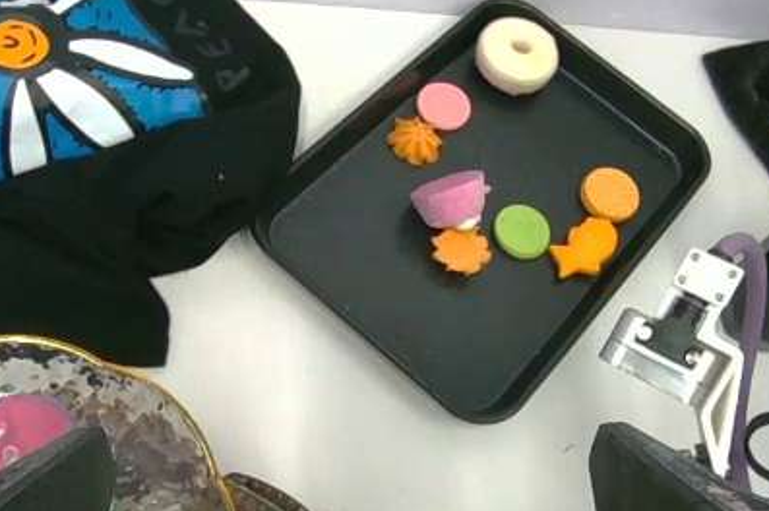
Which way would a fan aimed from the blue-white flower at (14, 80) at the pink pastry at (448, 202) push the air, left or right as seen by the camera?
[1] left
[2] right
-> [2] right
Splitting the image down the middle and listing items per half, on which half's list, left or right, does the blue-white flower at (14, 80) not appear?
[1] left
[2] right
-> [2] right
